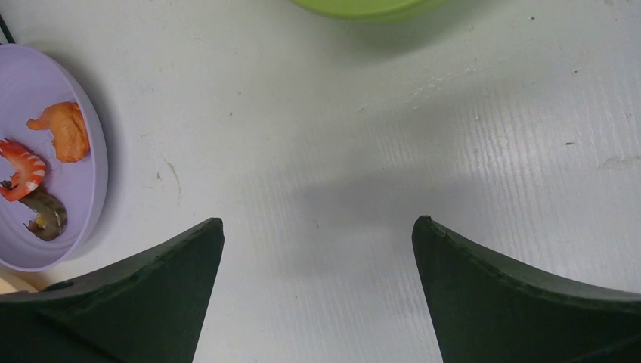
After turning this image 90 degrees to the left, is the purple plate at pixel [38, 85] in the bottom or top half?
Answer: Bottom.
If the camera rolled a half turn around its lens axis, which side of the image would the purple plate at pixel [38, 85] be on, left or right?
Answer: Right.
